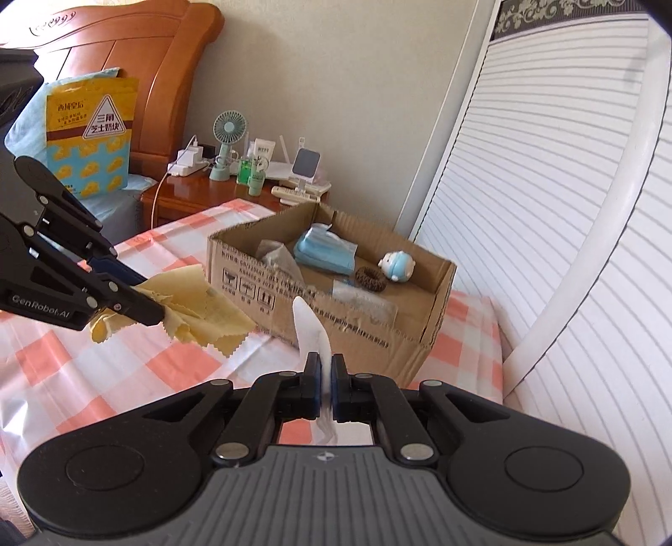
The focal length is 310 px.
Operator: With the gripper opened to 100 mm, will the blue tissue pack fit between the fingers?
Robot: Yes.
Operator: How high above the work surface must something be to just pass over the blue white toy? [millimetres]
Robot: 54
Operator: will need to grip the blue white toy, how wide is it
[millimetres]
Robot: 50
